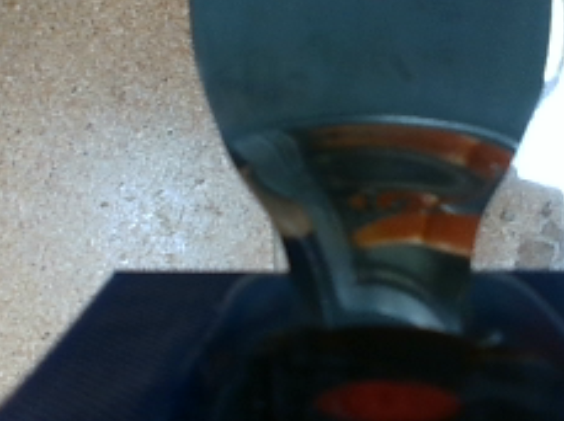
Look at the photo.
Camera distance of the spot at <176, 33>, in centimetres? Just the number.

26.6

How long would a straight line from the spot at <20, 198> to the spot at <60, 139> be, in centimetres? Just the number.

2.6

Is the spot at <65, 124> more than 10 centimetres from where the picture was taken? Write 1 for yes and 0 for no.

1

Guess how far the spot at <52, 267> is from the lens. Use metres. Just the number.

0.275

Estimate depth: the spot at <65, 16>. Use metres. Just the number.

0.271

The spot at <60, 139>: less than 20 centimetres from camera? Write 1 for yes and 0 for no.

0

